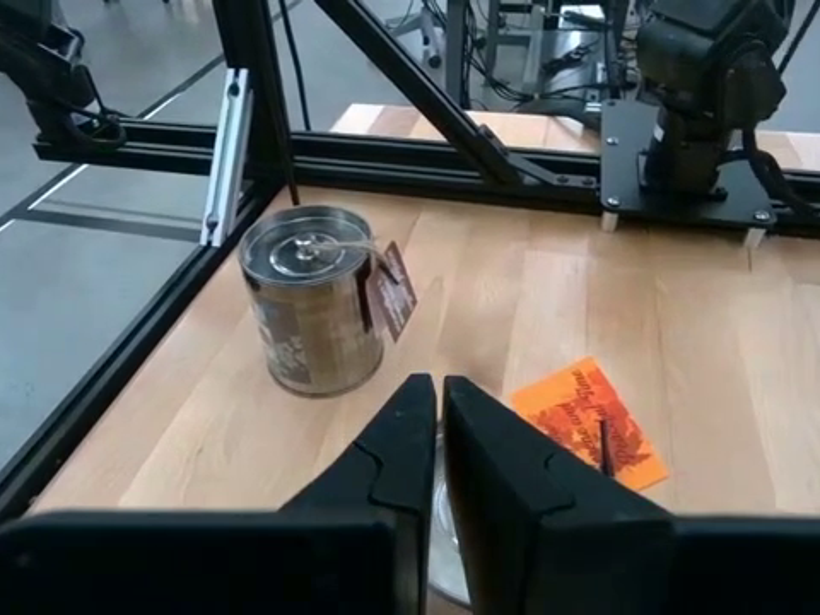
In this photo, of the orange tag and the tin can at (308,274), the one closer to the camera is the orange tag.
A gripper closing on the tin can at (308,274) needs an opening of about 0.062 metres.
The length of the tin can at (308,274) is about 0.113 metres.
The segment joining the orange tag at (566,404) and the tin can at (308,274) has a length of 0.148 metres.
